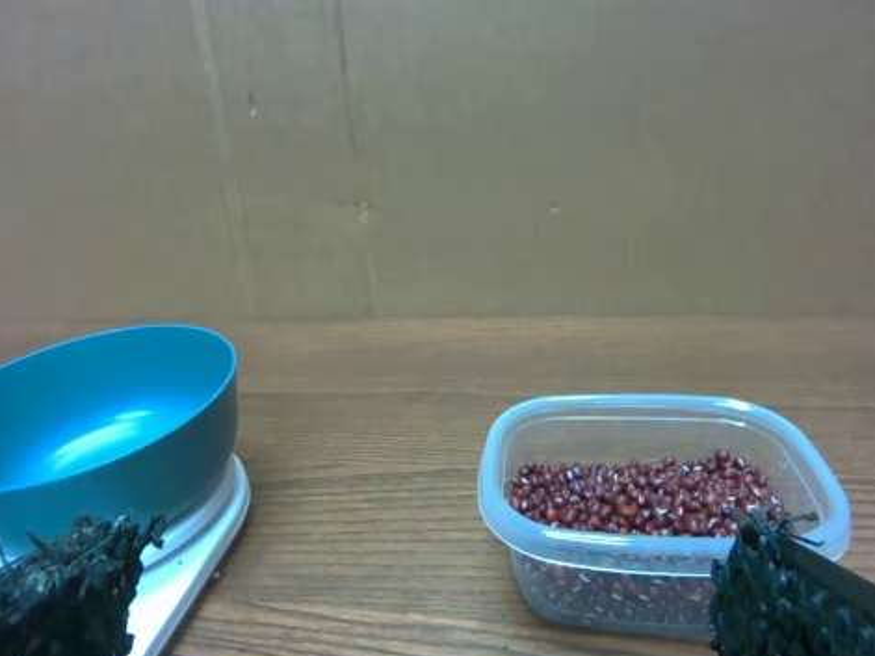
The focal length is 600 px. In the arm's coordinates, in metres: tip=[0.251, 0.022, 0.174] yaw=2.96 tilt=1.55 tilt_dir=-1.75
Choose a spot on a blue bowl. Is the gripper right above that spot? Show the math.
Blue bowl: at (77, 432)
Going straight down, the gripper lands: below the picture
Gap right in the picture ≈ -0.248 m
Gap up in the picture ≈ 0.254 m
Picture right, in the arm's axes = (cos(yaw), sin(yaw)) = (cos(2.96), sin(2.96)) = (-0.984, 0.181)
Picture up, in the arm's axes = (-sin(yaw), cos(yaw)) = (-0.181, -0.984)
Move = gap right × picture right + gap up × picture up = -0.248 × (-0.984, 0.181) + 0.254 × (-0.181, -0.984) = (0.198, -0.295) m
Target = tip + move = (0.251, 0.022) + (0.198, -0.295) = (0.449, -0.273) m
Distance to move = √(0.198² + (-0.295)²) = 0.355 m
Lined up (within 0.02 m)? 0.355 ≥ 0.02, so no
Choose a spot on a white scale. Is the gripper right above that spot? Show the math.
White scale: at (192, 539)
Going straight down, the gripper lands: below the picture
Gap right in the picture ≈ -0.146 m
Gap up in the picture ≈ 0.176 m
Picture right, in the arm's axes = (cos(yaw), sin(yaw)) = (cos(2.96), sin(2.96)) = (-0.984, 0.181)
Picture up, in the arm's axes = (-sin(yaw), cos(yaw)) = (-0.181, -0.984)
Move = gap right × picture right + gap up × picture up = -0.146 × (-0.984, 0.181) + 0.176 × (-0.181, -0.984) = (0.112, -0.200) m
Target = tip + move = (0.251, 0.022) + (0.112, -0.200) = (0.363, -0.178) m
Distance to move = √(0.112² + (-0.200)²) = 0.229 m
Lined up (within 0.02 m)? 0.229 ≥ 0.02, so no
